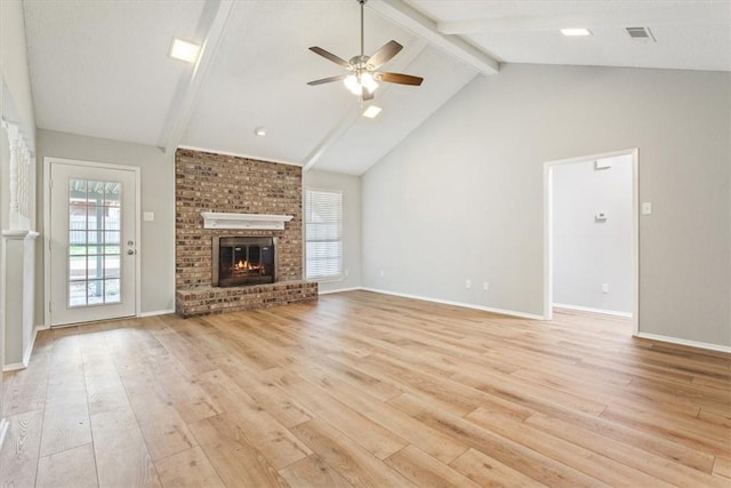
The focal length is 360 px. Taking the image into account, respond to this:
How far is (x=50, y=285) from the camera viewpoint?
174 inches

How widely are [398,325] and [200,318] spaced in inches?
108

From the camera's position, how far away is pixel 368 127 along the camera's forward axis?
6.07 meters

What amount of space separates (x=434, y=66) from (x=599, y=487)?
503 cm

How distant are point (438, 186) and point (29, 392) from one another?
18.1 ft

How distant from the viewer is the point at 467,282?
5.67m

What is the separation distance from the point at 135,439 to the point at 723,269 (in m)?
5.11

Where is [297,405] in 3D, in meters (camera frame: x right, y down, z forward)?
(-0.46, 1.08, 2.39)

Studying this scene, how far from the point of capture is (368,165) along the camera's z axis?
24.1 ft

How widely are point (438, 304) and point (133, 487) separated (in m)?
4.83

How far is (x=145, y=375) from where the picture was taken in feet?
9.61

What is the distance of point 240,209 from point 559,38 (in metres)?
4.97

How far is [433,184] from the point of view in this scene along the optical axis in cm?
619

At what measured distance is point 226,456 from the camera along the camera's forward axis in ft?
6.01

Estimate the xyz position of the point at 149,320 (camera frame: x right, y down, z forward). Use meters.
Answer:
(-2.95, 1.04, 4.85)

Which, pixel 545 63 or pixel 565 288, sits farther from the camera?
pixel 565 288

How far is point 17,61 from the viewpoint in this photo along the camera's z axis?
2.79 m

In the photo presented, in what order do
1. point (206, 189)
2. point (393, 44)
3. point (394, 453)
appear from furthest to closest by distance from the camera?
point (206, 189) > point (393, 44) > point (394, 453)

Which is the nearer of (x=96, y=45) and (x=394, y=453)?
(x=394, y=453)

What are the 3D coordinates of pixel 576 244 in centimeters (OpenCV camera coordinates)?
(333, 0, 562)

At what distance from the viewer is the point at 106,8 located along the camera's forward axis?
3.12 m

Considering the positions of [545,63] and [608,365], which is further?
[545,63]

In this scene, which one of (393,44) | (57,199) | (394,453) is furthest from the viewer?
(57,199)
